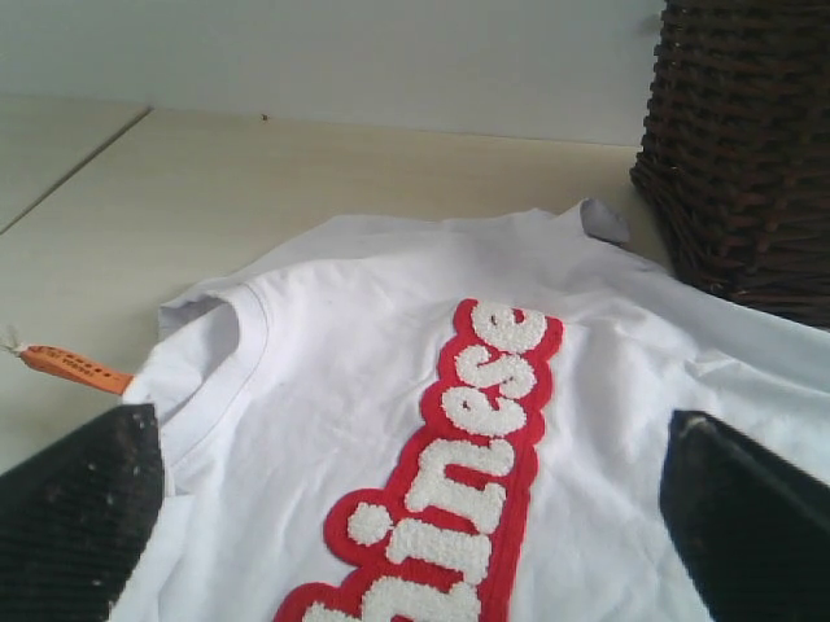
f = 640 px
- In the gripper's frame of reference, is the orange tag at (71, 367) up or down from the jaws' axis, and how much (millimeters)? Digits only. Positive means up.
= -80
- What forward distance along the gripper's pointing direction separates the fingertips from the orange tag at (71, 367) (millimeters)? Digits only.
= 184
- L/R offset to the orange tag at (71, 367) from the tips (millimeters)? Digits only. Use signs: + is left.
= 171
